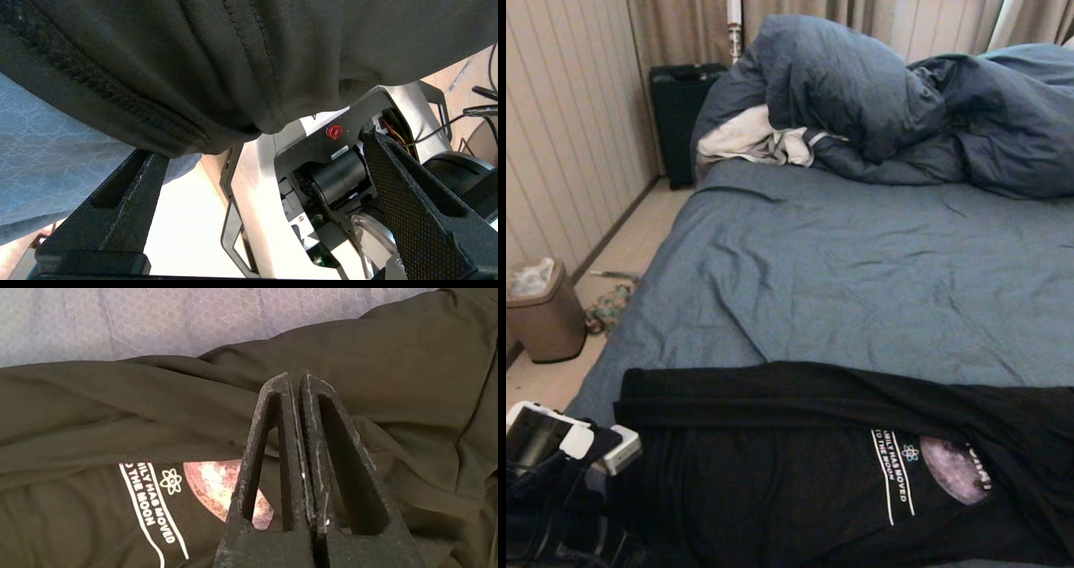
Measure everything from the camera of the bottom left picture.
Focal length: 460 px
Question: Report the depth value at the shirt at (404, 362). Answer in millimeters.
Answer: About 313mm from the camera.

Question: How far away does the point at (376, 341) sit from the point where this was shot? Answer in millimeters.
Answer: 314mm, roughly.

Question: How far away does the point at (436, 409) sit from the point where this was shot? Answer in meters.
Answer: It's 0.316m away.

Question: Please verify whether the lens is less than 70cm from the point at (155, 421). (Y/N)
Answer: Y

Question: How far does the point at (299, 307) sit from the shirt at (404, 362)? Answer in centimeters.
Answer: Around 9.1cm, point to point.

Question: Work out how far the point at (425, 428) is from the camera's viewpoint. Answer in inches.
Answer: Somewhere near 12.6in.

